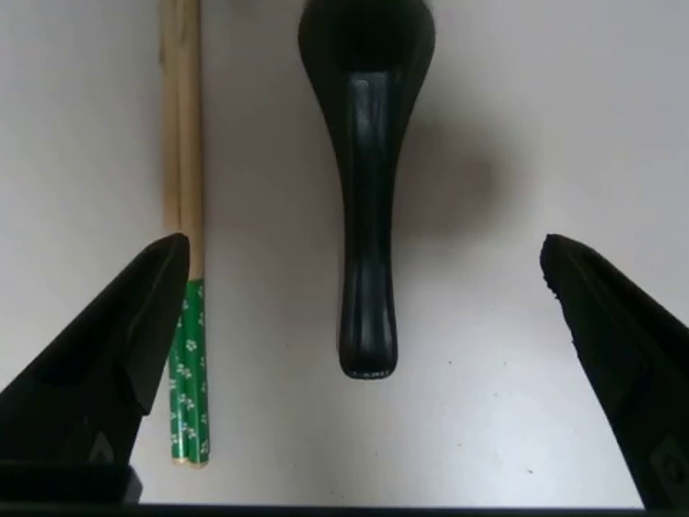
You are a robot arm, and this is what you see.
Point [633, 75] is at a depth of 16.3 centimeters.
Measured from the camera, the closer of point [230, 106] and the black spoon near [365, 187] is the black spoon near [365, 187].
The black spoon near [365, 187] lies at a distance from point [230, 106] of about 6.2 centimeters.
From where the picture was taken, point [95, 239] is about 17.5 centimeters away.
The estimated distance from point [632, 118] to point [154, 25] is 17.0 centimeters.
